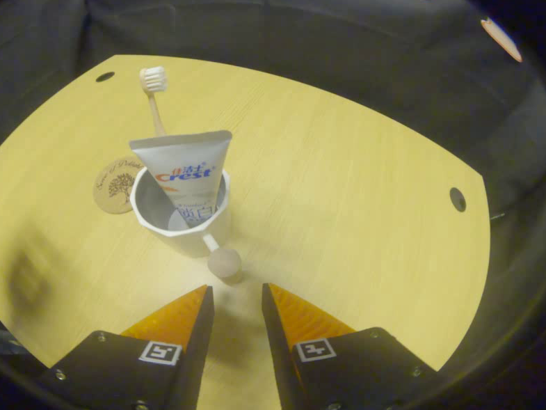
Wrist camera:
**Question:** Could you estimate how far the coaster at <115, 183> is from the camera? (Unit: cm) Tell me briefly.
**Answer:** I'd estimate 25.2 cm.

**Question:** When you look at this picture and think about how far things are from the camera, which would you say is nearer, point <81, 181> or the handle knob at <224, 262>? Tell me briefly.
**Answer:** the handle knob at <224, 262>

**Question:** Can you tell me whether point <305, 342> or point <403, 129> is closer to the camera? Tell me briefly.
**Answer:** Point <305, 342>, it seems.

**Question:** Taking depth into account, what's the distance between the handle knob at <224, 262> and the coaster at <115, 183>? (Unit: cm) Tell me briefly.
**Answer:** My estimate is 23.2 cm.

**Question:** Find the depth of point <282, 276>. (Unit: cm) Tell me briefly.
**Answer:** That's 24.0 cm.

